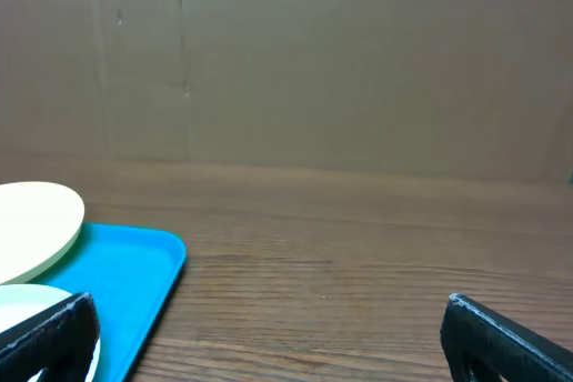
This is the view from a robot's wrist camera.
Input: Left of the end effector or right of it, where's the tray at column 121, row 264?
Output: Left
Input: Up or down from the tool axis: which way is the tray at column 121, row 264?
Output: Down
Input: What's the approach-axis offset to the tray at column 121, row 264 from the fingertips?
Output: 23.3 cm
